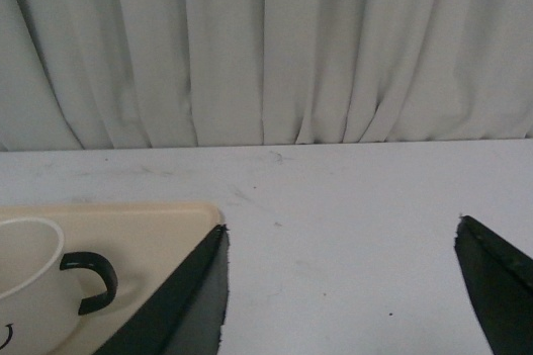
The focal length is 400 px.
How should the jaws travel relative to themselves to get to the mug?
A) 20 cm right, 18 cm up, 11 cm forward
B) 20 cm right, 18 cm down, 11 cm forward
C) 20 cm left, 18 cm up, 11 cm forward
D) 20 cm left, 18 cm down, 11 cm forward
D)
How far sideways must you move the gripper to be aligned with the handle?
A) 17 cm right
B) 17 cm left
B)
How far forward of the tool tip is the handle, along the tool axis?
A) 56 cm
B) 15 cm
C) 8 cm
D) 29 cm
B)
